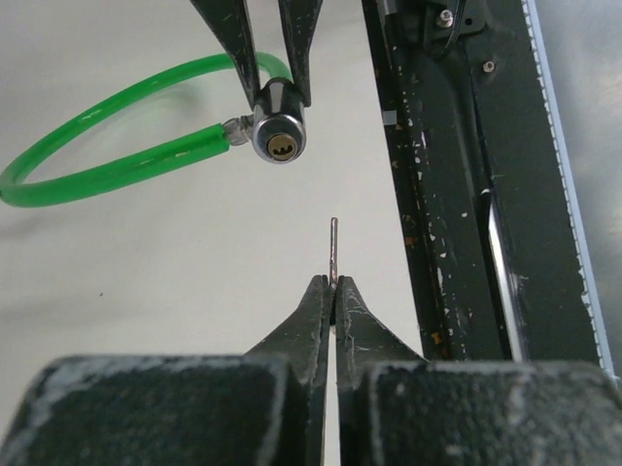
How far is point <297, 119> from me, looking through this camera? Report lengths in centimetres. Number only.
17.0
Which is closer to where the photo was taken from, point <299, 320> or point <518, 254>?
point <299, 320>
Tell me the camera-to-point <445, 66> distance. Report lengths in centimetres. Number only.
35.2
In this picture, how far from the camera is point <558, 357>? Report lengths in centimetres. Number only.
33.0
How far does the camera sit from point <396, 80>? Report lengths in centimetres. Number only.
35.8
